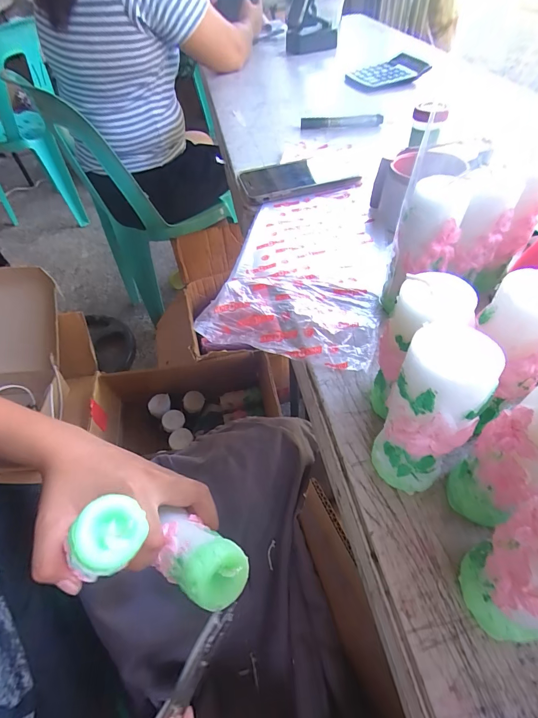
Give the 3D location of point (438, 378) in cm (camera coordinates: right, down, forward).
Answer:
(7.2, 0.8, 14.8)

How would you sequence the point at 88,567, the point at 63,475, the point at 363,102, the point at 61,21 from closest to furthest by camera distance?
the point at 88,567 < the point at 63,475 < the point at 61,21 < the point at 363,102

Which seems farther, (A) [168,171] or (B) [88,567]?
(A) [168,171]

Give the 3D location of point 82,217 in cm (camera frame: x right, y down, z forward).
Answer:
(-90.4, -69.0, 168.7)

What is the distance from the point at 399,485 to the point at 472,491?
3.8cm

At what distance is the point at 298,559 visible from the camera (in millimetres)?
375

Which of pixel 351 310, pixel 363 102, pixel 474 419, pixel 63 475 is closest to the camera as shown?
pixel 474 419

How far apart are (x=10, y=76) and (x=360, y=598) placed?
1.184m

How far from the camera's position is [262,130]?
649 mm

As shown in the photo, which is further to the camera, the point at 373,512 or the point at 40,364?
the point at 40,364

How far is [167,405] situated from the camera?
0.861 meters

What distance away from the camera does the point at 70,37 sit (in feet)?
2.340

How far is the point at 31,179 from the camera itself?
2.025 meters

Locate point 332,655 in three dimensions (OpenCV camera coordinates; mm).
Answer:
(65, 302, 354)

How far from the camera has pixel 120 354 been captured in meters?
1.225

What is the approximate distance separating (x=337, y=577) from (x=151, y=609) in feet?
0.602

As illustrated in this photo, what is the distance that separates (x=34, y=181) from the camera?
2.006 m

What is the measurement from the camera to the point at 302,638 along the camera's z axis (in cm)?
34.6

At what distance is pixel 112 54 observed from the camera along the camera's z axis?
75.8 cm

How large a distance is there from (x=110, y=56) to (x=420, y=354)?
3.257 feet

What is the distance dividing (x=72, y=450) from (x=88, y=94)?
0.961m

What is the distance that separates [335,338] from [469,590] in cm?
18.5

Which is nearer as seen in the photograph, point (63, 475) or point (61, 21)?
point (63, 475)
